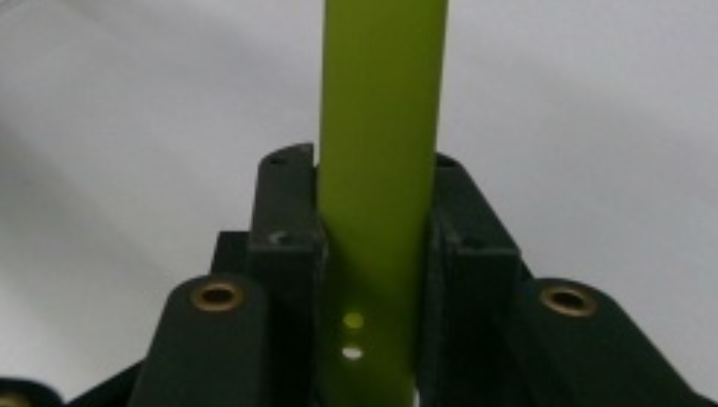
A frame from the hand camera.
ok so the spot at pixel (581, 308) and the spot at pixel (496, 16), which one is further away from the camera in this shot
The spot at pixel (496, 16).
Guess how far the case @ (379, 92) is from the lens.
7.7 cm.
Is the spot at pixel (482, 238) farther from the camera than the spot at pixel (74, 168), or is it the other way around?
The spot at pixel (74, 168).
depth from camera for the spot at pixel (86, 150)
21.7 cm.
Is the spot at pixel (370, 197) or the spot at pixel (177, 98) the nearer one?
The spot at pixel (370, 197).
